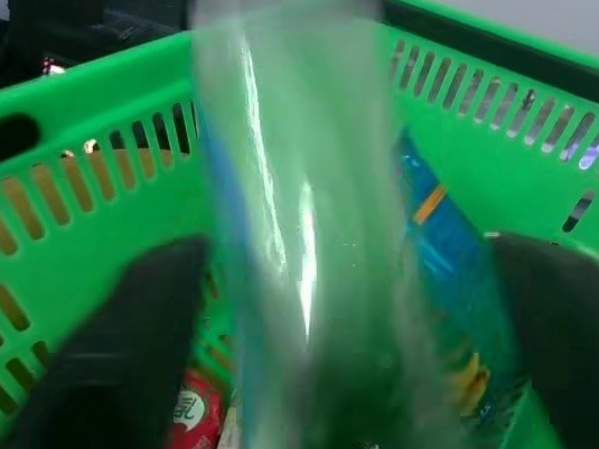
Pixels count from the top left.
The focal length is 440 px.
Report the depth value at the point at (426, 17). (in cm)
~29.1 cm
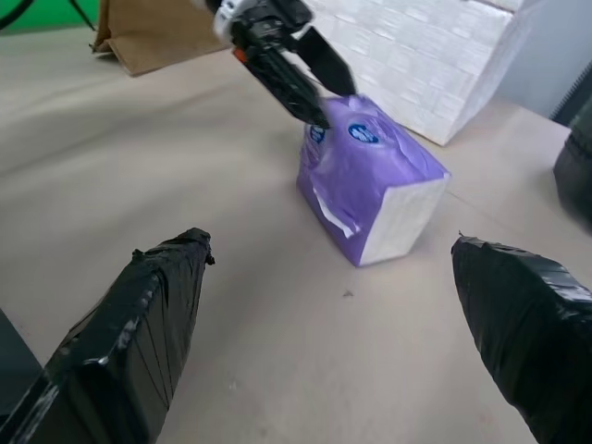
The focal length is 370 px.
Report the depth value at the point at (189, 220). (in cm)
~29.2 cm
